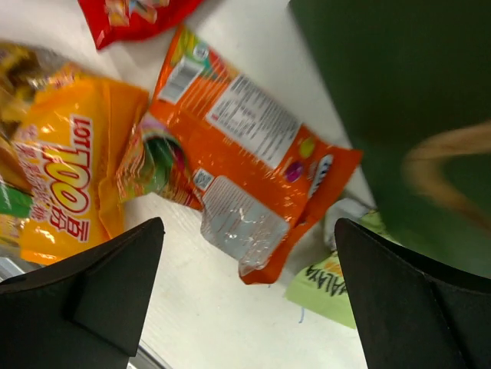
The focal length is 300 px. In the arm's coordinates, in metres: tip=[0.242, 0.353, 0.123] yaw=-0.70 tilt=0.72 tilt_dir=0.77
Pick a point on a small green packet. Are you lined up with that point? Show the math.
Small green packet: pixel (322, 288)
Going straight down, the gripper lands at: (242, 200)
Offset right in the picture ≈ 0.068 m
Offset up in the picture ≈ -0.079 m
Picture right, in the arm's axes = (cos(yaw), sin(yaw)) = (cos(-0.70), sin(-0.70)) = (0.765, -0.644)
Picture up, in the arm's axes = (-sin(yaw), cos(yaw)) = (0.644, 0.765)
Move = offset right × picture right + offset up × picture up = 0.068 × (0.765, -0.644) + (-0.079) × (0.644, 0.765) = (0.001, -0.104) m
Goal = tip + move = (0.242, 0.353) + (0.001, -0.104) = (0.243, 0.249) m
Distance to move = √(0.001² + (-0.104)²) = 0.104 m
Lined up (within 0.02 m)? 0.104 ≥ 0.02, so no
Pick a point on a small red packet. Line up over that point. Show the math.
Small red packet: pixel (130, 15)
Going straight down, the gripper lands at: (242, 200)
Offset right in the picture ≈ -0.071 m
Offset up in the picture ≈ 0.122 m
Picture right, in the arm's axes = (cos(yaw), sin(yaw)) = (cos(-0.70), sin(-0.70)) = (0.765, -0.644)
Picture up, in the arm's axes = (-sin(yaw), cos(yaw)) = (0.644, 0.765)
Move = offset right × picture right + offset up × picture up = -0.071 × (0.765, -0.644) + 0.122 × (0.644, 0.765) = (0.024, 0.139) m
Goal = tip + move = (0.242, 0.353) + (0.024, 0.139) = (0.266, 0.492) m
Distance to move = √(0.024² + 0.139²) = 0.141 m
Lined up before the move (within 0.02 m)? 0.141 ≥ 0.02, so no
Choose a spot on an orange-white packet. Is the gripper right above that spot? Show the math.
Orange-white packet: pixel (253, 146)
Going straight down, the gripper lands at: (242, 200)
Offset right in the picture ≈ 0.009 m
Offset up in the picture ≈ 0.038 m
Picture right, in the arm's axes = (cos(yaw), sin(yaw)) = (cos(-0.70), sin(-0.70)) = (0.765, -0.644)
Picture up, in the arm's axes = (-sin(yaw), cos(yaw)) = (0.644, 0.765)
Move = offset right × picture right + offset up × picture up = 0.009 × (0.765, -0.644) + 0.038 × (0.644, 0.765) = (0.031, 0.023) m
Goal = tip + move = (0.242, 0.353) + (0.031, 0.023) = (0.273, 0.376) m
Distance to move = √(0.031² + 0.023²) = 0.039 m
Lined up (within 0.02 m)? 0.039 ≥ 0.02, so no
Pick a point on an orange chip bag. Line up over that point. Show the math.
Orange chip bag: pixel (69, 177)
Going straight down, the gripper lands at: (242, 200)
Offset right in the picture ≈ -0.105 m
Offset up in the picture ≈ 0.020 m
Picture right, in the arm's axes = (cos(yaw), sin(yaw)) = (cos(-0.70), sin(-0.70)) = (0.765, -0.644)
Picture up, in the arm's axes = (-sin(yaw), cos(yaw)) = (0.644, 0.765)
Move = offset right × picture right + offset up × picture up = -0.105 × (0.765, -0.644) + 0.020 × (0.644, 0.765) = (-0.067, 0.083) m
Goal = tip + move = (0.242, 0.353) + (-0.067, 0.083) = (0.175, 0.436) m
Distance to move = √((-0.067)² + 0.083²) = 0.107 m
Lined up before the move (within 0.02 m)? 0.107 ≥ 0.02, so no
